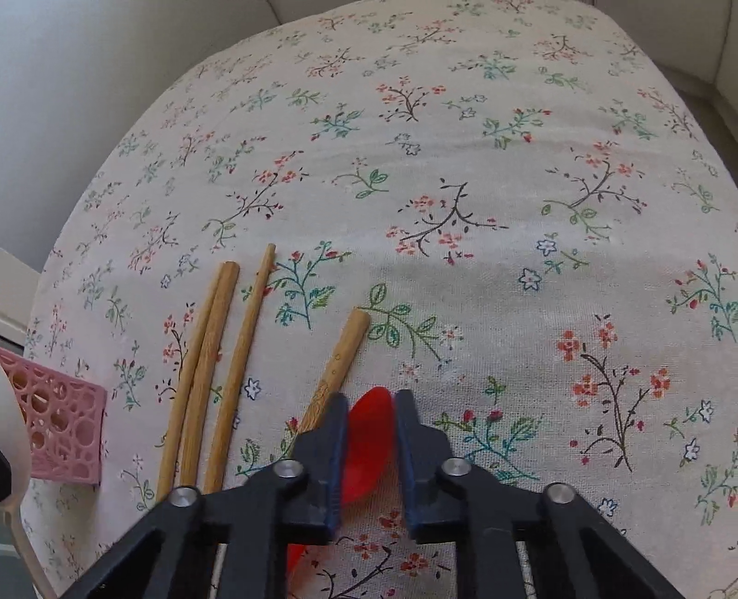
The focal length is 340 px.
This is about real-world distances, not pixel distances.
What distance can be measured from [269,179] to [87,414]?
0.190 metres

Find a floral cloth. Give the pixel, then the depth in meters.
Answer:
(461, 184), 0.158 meters

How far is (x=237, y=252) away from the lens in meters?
0.178

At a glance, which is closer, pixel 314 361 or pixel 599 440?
pixel 599 440

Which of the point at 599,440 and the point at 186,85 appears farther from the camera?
the point at 186,85

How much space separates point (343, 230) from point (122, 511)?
208 mm

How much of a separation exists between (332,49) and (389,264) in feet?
0.846

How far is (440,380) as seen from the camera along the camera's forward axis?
12.4cm

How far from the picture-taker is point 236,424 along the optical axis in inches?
5.46

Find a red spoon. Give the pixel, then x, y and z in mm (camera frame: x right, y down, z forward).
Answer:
(369,443), at (-1, 39, 98)

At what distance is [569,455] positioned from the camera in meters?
0.100

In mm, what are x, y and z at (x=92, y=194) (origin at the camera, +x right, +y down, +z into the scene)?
(-311, -130, 272)

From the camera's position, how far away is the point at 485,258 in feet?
0.449

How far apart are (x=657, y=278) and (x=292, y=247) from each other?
174 millimetres

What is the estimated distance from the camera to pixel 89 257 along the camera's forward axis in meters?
0.235

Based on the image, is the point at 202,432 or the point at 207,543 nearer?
the point at 207,543

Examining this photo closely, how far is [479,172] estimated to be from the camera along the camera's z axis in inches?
6.26

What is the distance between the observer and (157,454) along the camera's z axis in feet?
0.470

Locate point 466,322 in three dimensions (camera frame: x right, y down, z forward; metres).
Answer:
(0.037, 0.004, 0.129)
